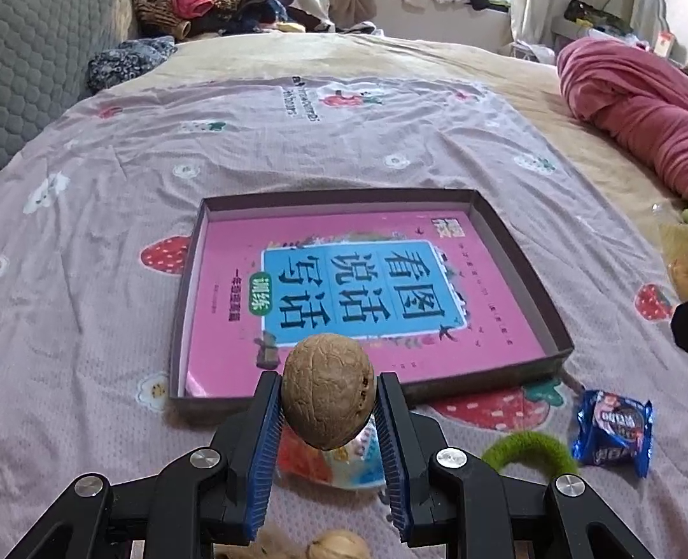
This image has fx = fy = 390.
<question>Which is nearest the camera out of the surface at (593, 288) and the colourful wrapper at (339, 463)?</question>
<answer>The colourful wrapper at (339, 463).</answer>
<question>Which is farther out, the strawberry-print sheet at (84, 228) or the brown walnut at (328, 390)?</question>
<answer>The strawberry-print sheet.</answer>
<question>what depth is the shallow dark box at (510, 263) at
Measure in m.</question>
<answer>0.362 m.</answer>
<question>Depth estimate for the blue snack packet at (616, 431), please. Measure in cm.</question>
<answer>21.7 cm.</answer>
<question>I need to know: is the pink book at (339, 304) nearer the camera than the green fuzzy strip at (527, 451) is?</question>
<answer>No.</answer>
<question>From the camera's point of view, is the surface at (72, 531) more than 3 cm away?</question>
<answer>Yes.</answer>
